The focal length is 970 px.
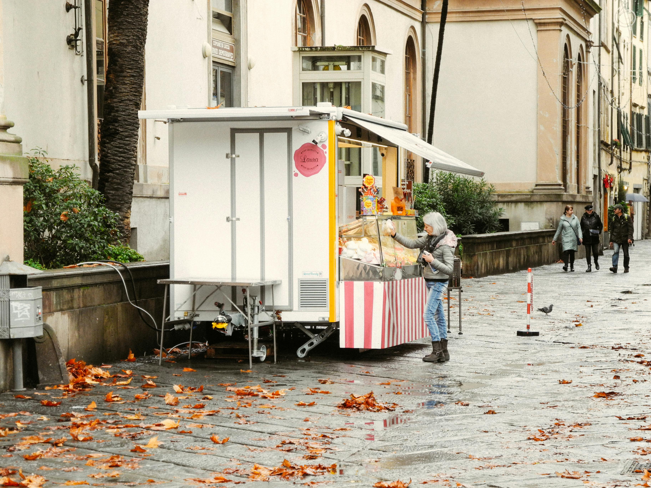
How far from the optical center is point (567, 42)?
36156 millimetres

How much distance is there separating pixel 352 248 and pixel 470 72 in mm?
25361

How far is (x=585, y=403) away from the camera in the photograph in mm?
8320

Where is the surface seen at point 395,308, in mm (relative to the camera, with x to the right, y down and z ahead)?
(795, 731, 11039)

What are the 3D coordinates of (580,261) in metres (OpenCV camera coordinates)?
(8.72, 0.60, 33.19)

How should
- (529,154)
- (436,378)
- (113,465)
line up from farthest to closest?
(529,154)
(436,378)
(113,465)

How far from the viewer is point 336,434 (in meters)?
6.98

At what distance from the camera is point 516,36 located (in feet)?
113

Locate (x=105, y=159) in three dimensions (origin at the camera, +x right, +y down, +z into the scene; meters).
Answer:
(-2.90, -1.11, 12.82)

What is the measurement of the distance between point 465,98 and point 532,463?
1171 inches

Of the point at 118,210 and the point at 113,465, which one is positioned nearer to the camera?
the point at 113,465

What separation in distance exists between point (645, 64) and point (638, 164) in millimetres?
6775

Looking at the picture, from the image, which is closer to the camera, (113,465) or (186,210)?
(113,465)

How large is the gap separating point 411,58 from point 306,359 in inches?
895

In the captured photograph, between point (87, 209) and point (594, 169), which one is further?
point (594, 169)

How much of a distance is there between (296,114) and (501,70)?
2585cm

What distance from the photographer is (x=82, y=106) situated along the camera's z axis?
50.6 feet

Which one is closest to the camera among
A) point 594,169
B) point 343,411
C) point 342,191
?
point 343,411

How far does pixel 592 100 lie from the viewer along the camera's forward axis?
1622 inches

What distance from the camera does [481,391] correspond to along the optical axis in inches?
351

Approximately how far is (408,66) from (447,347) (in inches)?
855

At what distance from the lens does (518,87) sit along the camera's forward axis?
3453 cm

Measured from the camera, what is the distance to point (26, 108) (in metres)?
14.1
